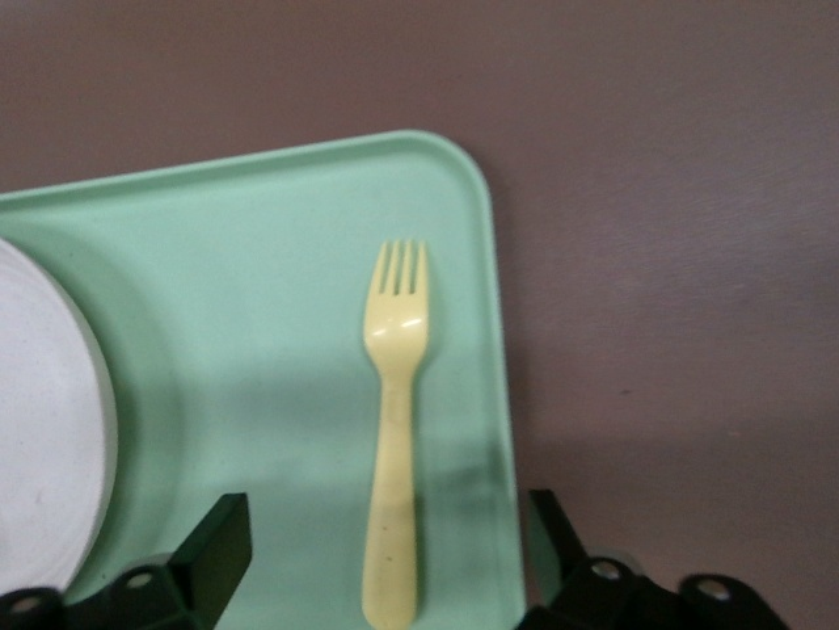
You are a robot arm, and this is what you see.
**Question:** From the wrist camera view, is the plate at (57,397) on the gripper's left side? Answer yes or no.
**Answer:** Yes

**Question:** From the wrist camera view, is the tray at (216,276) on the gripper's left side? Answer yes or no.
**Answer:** Yes

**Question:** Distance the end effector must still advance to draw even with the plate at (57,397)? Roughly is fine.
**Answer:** 7 cm

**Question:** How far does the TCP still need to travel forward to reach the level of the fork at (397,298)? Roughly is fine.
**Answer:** 4 cm

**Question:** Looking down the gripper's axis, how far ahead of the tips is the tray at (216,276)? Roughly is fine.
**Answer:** 7 cm

